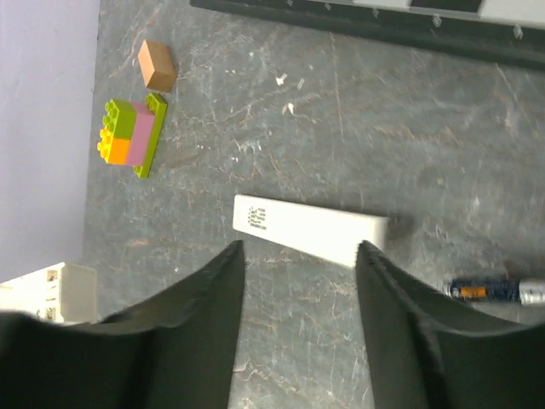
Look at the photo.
**Question:** How far from the camera would you say the battery located at (500, 290) is? Report lengths in cm. Digits only.
**Answer:** 14.2

**Question:** please estimate depth for the table located at (456, 153)
Report lengths in cm. Digits only.
**Answer:** 16.5

**Question:** Checking: how far is the spot at (428, 280) from my camera right now? Report lengths in cm. Digits only.
**Answer:** 17.5

**Question:** Estimate how far from the lens the spot at (131, 112) is. Report lengths in cm. Digits only.
**Answer:** 40.1

**Question:** Out of the spot at (396, 196) and the spot at (505, 371), which is closer in?
**Answer:** spot at (505, 371)

**Question:** What's the depth to the spot at (358, 82)? Report lengths in cm. Digits only.
**Answer:** 21.1

